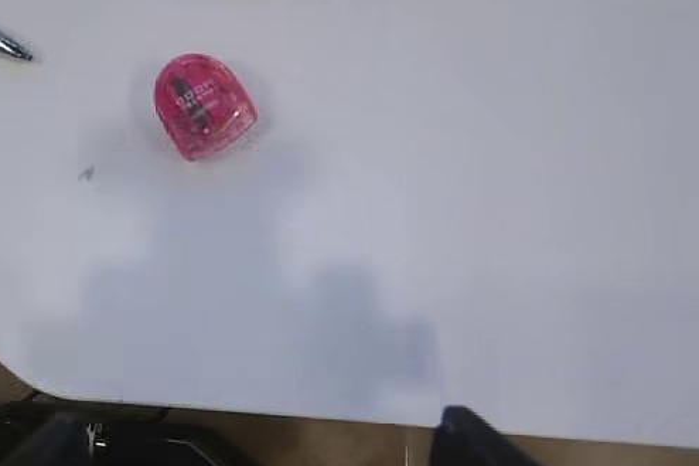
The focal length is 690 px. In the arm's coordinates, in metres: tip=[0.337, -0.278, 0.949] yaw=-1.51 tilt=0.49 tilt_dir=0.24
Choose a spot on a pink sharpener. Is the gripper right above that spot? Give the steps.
Pink sharpener: pixel (205, 108)
Spot straight below the gripper: (284, 367)
Gap right in the image ≈ -0.032 m
Gap up in the image ≈ 0.106 m
Image right, in the arm's axes = (cos(yaw), sin(yaw)) = (cos(-1.51), sin(-1.51)) = (0.061, -0.998)
Image up, in the arm's axes = (-sin(yaw), cos(yaw)) = (0.998, 0.061)
Move = gap right * image right + gap up * image up = -0.032 * (0.061, -0.998) + 0.106 * (0.998, 0.061) = (0.104, 0.038) m
New position = tip + move = (0.337, -0.278) + (0.104, 0.038) = (0.441, -0.240) m
Length of the move = sqrt(0.104^2 + 0.038^2) = 0.111 m
Lined up (within 0.02 m)? 0.111 >= 0.02, so no
